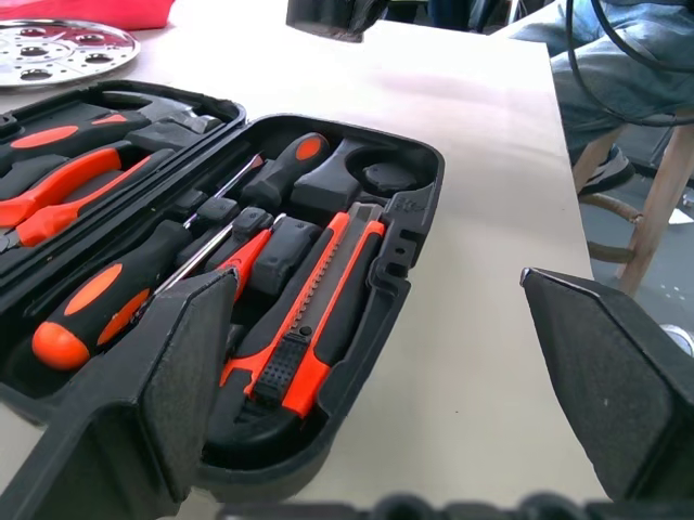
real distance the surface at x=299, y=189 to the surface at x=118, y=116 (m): 0.15
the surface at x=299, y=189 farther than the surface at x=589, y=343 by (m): 0.17
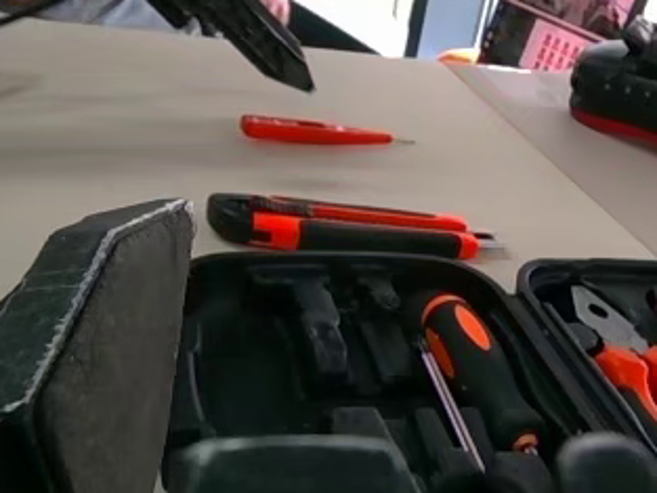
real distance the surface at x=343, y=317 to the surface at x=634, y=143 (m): 0.42
